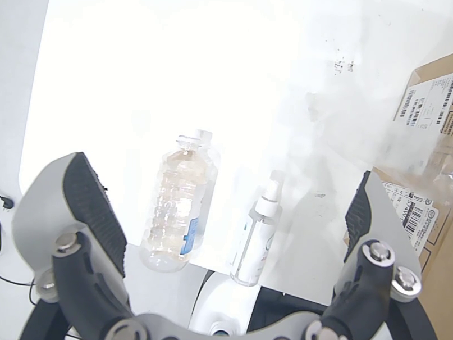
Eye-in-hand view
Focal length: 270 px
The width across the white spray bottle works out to four centimetres.
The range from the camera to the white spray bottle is thirty-three centimetres.
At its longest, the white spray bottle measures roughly fifteen centimetres.
